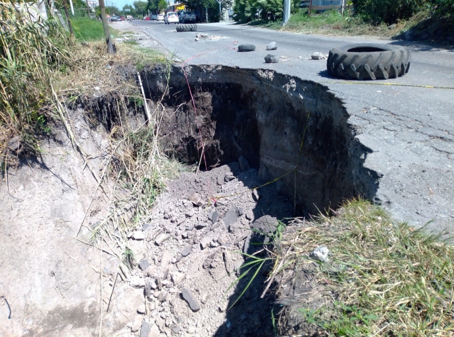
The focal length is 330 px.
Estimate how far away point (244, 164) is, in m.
6.035
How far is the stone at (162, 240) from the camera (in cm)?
503.1
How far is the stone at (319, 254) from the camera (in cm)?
198.5
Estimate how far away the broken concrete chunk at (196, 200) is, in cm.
553.9
